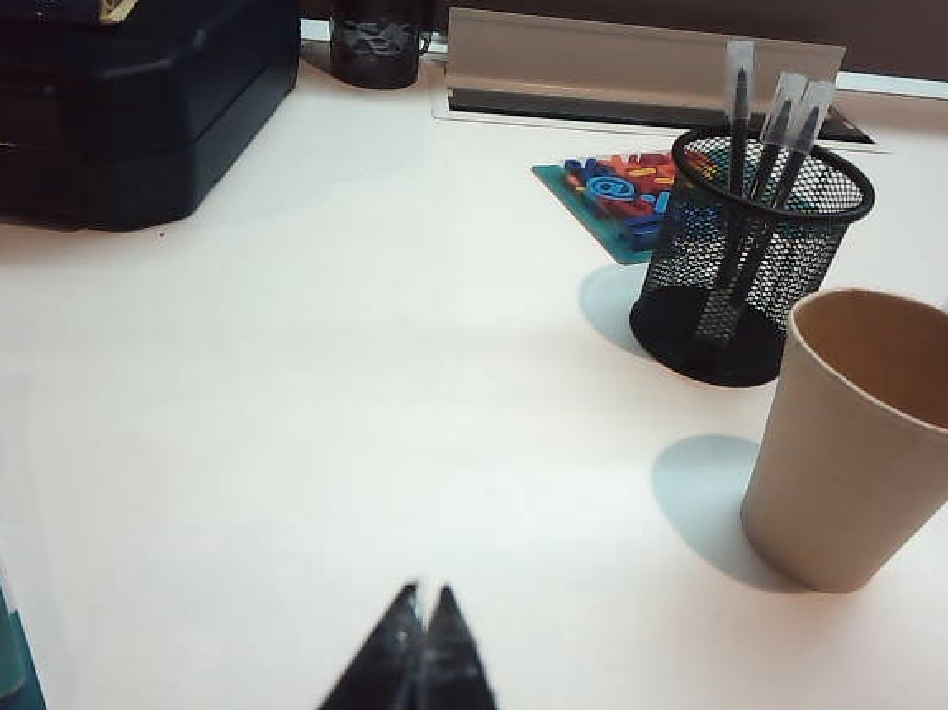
1. The pen container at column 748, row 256 — how far ahead of the fingertips along the approach axis? Answer in mm.
235 mm from the fingertips.
2. if the hand moves 50 mm straight ahead, does it still fall short of the paper cup
yes
3. How far is the paper cup displaced sideways from the gripper fingers? Answer in mm.
Probably 120 mm to the right.
4. is the pen container more right than the gripper fingers
yes
